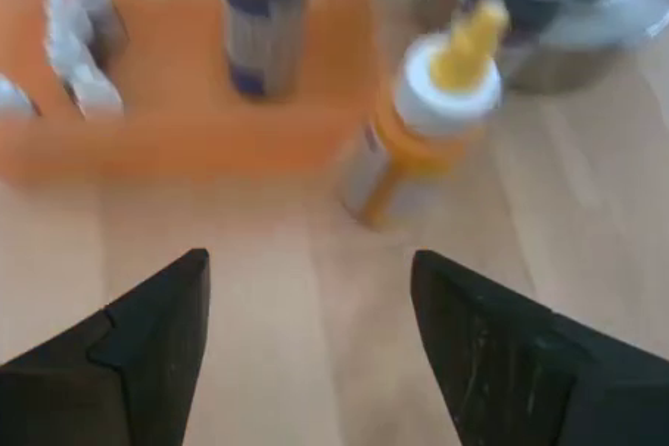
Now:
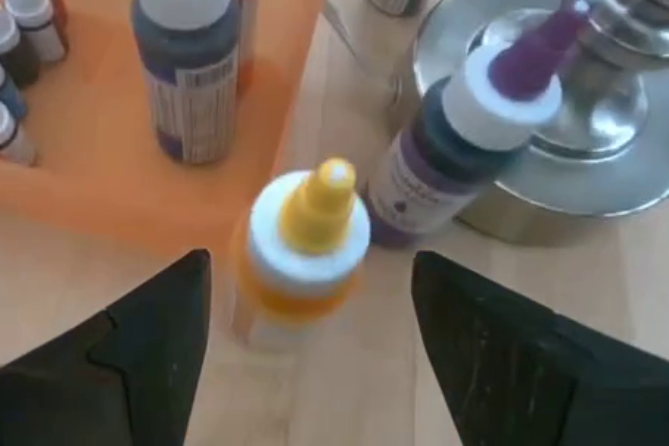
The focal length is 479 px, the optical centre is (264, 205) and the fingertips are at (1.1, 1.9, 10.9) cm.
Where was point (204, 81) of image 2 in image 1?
[289, 8]
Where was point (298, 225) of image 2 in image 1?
[452, 69]
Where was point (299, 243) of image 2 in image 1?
[452, 85]
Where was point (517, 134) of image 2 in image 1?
out of view
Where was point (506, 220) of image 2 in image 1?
[545, 72]
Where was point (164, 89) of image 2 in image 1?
[245, 27]
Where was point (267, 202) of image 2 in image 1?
[419, 58]
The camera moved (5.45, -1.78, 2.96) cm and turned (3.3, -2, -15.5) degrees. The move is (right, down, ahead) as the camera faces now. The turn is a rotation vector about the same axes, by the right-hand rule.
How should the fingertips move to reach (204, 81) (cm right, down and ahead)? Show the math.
Same point in image 1: (289, 8)
Lens distortion: small
Corrected for the turn = (289, 8) rotated by (-3.3, 2, 15.5) degrees = (352, 54)
Parallax in x = 352 − 204 = 148 px
Pixels from centre = 352 − 264 = 88 px
Depth = (focal length × move right − pixels from centre × move ahead) ÷ parallax = (479 × 5.45 − 88 × 2.96) ÷ 148 = (2610.55 − 260.48) ÷ 148 = 2350.07 ÷ 148 = 15.9 cm
Right of the camera = (x − centre x) × depth ÷ focal length = (204 − 264) × 15.9 ÷ 479 = -2.0 cm
Down from the camera = (y − centre y) × depth ÷ focal length = (81 − 205) × 15.9 ÷ 479 = -4.1 cm
From the fingertips = (right, down, depth) − fingertips = (-2.0, -4.1, 15.9) − (1.1, 1.9, 10.9) = (-3.1, -6.0, 5.0) cm
If I closed now, would that point be between the fingertips? no
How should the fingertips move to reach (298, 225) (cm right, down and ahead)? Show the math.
Same point in image 1: (452, 69)
Lens distortion: small
Corrected for the turn = (452, 69) rotated by (-3.3, 2, 15.5) degrees = (495, 153)
Parallax in x = 495 − 298 = 197 px
Pixels from centre = 495 − 264 = 231 px
Depth = (focal length × move right − pixels from centre × move ahead) ÷ parallax = (479 × 5.45 − 231 × 2.96) ÷ 197 = (2610.55 − 683.76) ÷ 197 = 1926.79 ÷ 197 = 9.8 cm
Right of the camera = (x − centre x) × depth ÷ focal length = (298 − 264) × 9.8 ÷ 479 = 0.7 cm
Down from the camera = (y − centre y) × depth ÷ focal length = (225 − 205) × 9.8 ÷ 479 = 0.4 cm
From the fingertips = (right, down, depth) − fingertips = (0.7, 0.4, 9.8) − (1.1, 1.9, 10.9) = (-0.4, -1.5, -1.1) cm
If I closed now, would that point be between the fingertips? maybe
